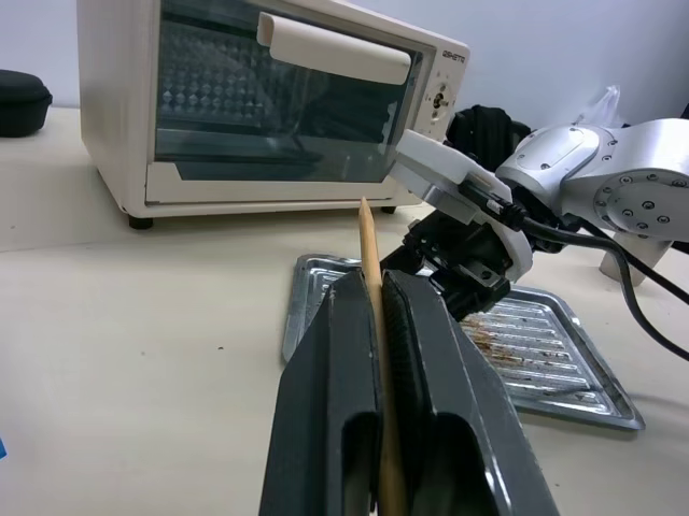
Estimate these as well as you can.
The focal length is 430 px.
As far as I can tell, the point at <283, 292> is thirty-four centimetres from the camera.
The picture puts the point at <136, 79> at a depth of thirty centimetres.
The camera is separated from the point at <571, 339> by thirty-six centimetres.
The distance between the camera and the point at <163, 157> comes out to thirty-four centimetres.
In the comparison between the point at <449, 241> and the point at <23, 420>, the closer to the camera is the point at <23, 420>.
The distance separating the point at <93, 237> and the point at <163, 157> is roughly nine centimetres.
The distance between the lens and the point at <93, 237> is thirty-five centimetres.
